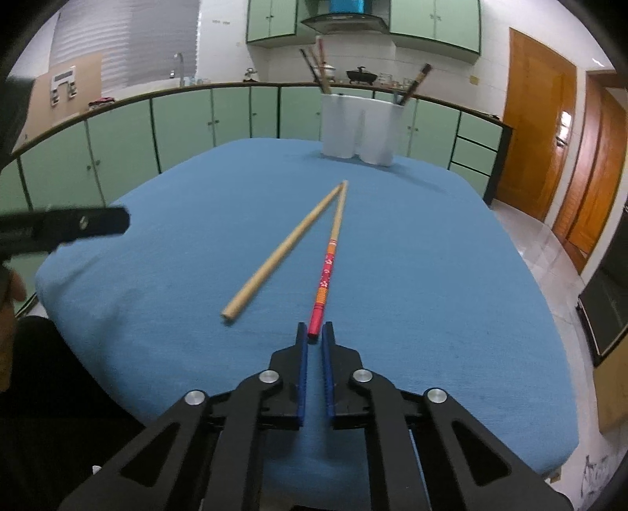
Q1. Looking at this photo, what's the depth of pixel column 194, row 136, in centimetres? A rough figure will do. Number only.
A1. 133

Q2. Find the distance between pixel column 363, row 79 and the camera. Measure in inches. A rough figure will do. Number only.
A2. 67

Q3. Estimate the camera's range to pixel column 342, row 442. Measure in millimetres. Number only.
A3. 86

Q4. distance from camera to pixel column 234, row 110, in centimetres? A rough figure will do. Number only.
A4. 154

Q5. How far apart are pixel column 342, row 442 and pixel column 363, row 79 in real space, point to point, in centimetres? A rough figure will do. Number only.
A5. 249

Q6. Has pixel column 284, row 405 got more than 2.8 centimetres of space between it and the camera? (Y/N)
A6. Y.

